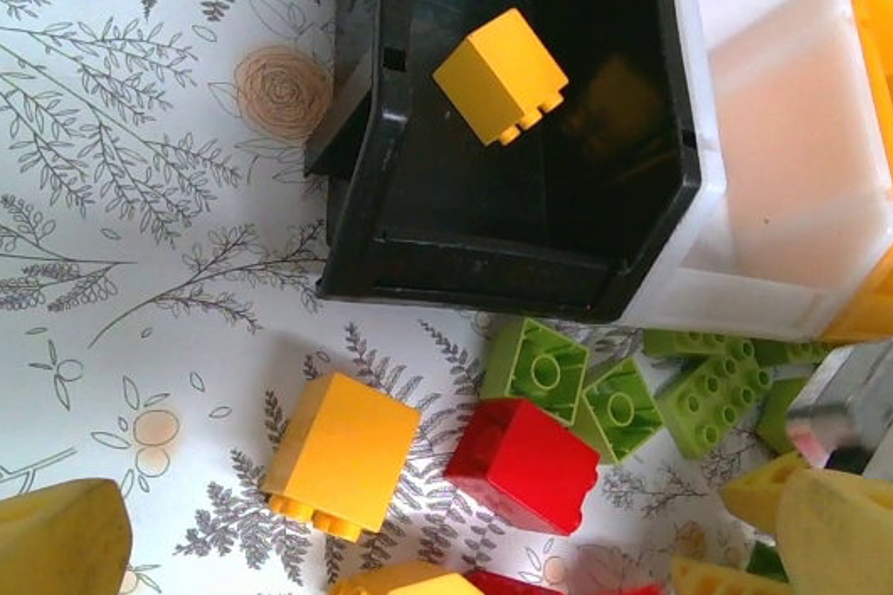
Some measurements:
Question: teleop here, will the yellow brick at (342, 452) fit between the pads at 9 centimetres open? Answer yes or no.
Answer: Yes

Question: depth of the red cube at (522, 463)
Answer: 22.0 centimetres

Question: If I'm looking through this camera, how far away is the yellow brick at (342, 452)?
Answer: 19.3 centimetres

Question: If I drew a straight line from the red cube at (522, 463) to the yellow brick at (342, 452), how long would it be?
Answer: 6.3 centimetres

